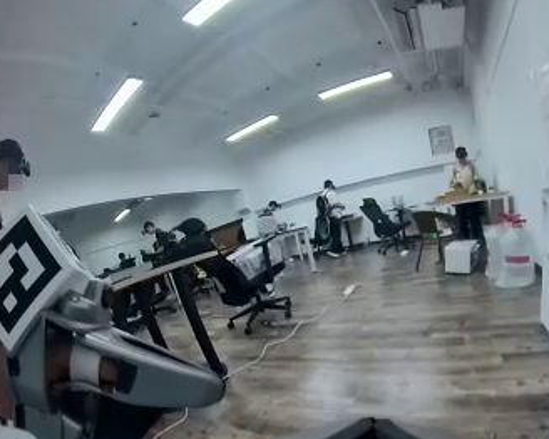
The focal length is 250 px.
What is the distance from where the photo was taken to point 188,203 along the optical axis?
243.82 inches

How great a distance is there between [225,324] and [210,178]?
3793 mm

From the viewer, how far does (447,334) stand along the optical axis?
1023mm

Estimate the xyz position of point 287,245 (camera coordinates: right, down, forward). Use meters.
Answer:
(0.257, 0.553, 5.702)

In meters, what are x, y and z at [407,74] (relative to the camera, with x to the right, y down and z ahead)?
(1.968, -2.611, 3.880)

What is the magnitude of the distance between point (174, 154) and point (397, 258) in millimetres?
4468

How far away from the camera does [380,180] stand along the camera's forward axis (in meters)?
4.714

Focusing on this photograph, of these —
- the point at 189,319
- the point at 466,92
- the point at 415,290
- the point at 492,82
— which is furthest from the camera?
the point at 466,92

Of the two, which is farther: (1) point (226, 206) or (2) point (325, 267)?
(1) point (226, 206)

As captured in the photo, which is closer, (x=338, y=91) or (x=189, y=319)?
(x=189, y=319)

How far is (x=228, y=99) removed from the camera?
15.229 ft

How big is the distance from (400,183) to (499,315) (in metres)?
3.906

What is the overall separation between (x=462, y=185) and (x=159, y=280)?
15.043ft

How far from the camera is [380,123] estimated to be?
4667 mm

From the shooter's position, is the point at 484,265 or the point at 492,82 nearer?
the point at 484,265

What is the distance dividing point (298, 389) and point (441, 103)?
203.20 inches

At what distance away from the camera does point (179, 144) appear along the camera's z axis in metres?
5.362

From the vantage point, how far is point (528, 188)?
147.8 cm

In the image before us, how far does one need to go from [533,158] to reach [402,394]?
202.1 centimetres

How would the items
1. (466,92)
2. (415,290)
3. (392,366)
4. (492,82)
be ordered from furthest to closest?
(466,92), (492,82), (415,290), (392,366)

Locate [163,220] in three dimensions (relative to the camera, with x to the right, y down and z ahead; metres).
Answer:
(-2.346, -0.053, 5.758)

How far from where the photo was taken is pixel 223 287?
6.982 feet

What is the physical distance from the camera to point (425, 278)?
2016 millimetres
